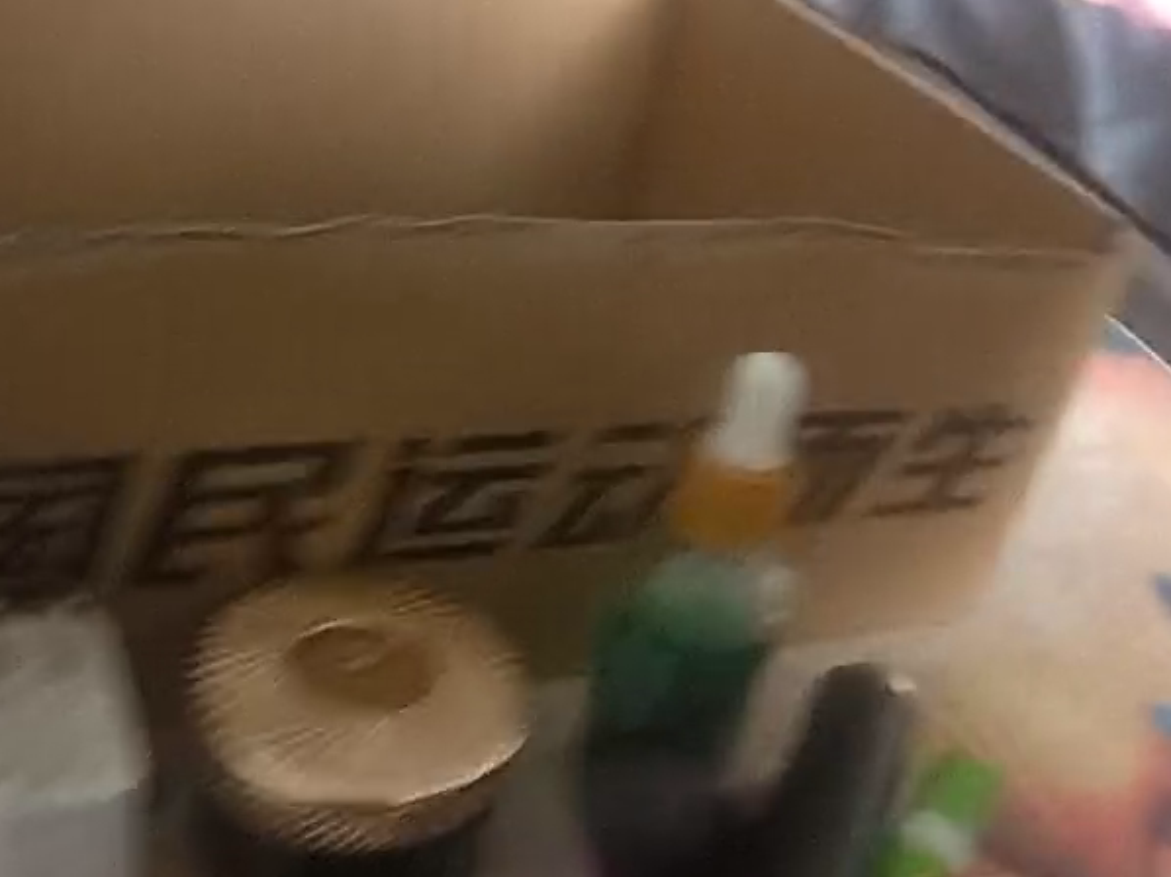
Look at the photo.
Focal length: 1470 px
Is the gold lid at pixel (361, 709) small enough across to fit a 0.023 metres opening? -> no
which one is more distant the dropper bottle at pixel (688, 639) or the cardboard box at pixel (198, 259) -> Looks like the dropper bottle.
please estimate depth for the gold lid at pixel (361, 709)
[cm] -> Roughly 22.7 centimetres from the viewpoint.
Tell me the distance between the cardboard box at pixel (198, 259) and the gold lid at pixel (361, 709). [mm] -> That's roughly 73 millimetres.
